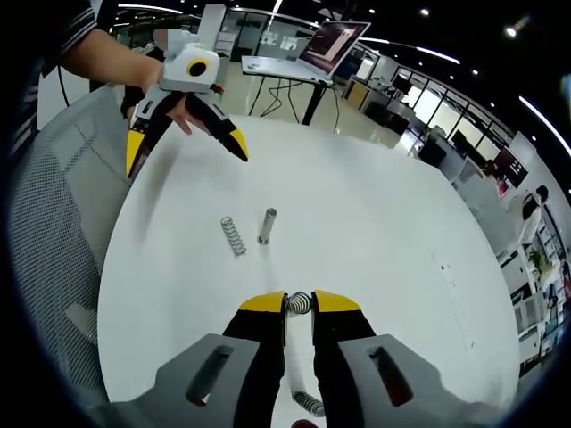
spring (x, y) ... (299, 304)
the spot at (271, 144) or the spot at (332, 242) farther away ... The spot at (271, 144)
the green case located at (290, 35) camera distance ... Not in frame
